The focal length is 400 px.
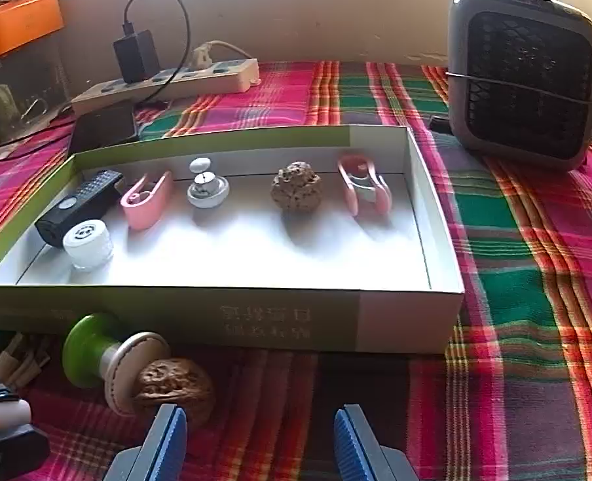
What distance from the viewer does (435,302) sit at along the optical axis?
5.26 inches

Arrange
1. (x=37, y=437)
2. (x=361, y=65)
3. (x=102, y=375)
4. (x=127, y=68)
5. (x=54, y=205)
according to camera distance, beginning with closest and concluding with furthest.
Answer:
1. (x=37, y=437)
2. (x=102, y=375)
3. (x=54, y=205)
4. (x=127, y=68)
5. (x=361, y=65)

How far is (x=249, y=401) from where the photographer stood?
14.3 centimetres

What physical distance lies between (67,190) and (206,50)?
0.31 meters

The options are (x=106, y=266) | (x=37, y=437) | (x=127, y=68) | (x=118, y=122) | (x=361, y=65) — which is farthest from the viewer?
(x=361, y=65)

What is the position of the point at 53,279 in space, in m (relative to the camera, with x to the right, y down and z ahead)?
(-0.143, 0.018, 0.208)

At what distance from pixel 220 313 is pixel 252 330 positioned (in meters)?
0.01

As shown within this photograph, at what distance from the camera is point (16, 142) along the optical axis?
0.48m

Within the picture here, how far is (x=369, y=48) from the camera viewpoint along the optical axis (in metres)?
0.55

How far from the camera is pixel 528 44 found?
0.22 metres

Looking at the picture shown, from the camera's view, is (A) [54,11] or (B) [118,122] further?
(A) [54,11]

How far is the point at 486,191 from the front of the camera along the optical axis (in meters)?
0.25

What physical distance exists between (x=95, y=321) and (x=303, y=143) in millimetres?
171

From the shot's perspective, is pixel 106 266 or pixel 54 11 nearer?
pixel 106 266

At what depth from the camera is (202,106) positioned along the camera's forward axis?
1.374 ft

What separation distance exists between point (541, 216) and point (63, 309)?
0.906 ft

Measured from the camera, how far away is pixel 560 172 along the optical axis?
0.886 feet

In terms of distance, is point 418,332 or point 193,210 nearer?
point 418,332

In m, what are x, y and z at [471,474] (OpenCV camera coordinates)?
(0.064, 0.077, 0.112)

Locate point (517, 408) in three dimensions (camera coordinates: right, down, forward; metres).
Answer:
(0.088, 0.060, 0.130)

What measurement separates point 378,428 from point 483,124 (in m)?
0.23

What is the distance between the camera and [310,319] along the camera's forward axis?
145 millimetres

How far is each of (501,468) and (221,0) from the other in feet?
2.11
